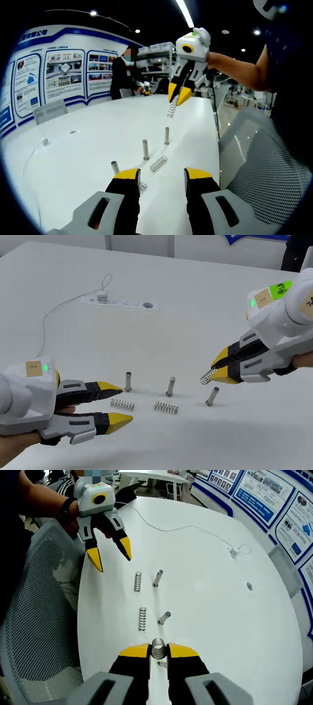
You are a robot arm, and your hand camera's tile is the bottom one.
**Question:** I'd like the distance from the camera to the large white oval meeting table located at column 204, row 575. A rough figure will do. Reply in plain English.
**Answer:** The distance from the camera to the large white oval meeting table located at column 204, row 575 is 381 millimetres.

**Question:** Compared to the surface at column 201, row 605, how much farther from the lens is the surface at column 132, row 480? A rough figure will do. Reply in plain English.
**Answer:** The distance from the camera to the surface at column 132, row 480 exceeds that to the surface at column 201, row 605 by 1112 millimetres.

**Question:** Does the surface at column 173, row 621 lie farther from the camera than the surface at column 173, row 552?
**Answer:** No.

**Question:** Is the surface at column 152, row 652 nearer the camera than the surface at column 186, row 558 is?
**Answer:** Yes.

